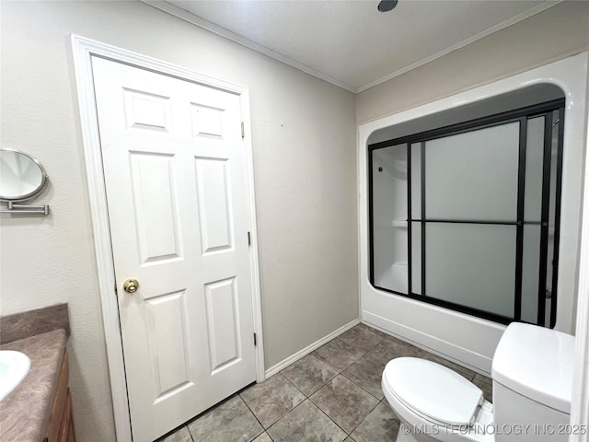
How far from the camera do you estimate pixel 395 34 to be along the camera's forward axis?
5.07 feet

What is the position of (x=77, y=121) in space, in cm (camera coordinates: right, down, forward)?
(-101, -47, 106)

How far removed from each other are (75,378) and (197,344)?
554 mm

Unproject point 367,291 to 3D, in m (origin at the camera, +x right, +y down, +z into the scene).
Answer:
(0.78, 0.75, 2.42)

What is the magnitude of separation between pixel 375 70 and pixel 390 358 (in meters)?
2.45

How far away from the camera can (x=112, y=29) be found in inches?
44.3

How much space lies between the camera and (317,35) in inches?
60.0

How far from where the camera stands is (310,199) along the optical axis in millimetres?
1973

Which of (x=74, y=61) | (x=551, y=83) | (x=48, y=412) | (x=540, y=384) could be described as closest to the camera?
(x=48, y=412)

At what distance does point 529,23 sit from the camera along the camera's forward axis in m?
1.40

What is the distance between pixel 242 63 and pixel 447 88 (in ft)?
5.05

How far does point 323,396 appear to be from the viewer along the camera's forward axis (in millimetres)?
1577

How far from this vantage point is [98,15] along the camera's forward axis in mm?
1088

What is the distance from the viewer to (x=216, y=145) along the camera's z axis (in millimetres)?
1448

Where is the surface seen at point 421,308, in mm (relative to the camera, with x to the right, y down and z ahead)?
(1134, 787, 2045)

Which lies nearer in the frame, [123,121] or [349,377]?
[123,121]

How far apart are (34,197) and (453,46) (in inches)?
105

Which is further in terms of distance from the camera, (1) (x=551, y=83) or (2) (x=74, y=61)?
(1) (x=551, y=83)

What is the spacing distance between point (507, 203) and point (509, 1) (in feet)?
4.30

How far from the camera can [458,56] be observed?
5.50 feet

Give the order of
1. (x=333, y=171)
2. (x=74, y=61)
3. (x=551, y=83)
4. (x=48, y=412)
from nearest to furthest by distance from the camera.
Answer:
(x=48, y=412), (x=74, y=61), (x=551, y=83), (x=333, y=171)

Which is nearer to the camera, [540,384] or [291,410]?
[540,384]

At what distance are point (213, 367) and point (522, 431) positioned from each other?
4.99ft
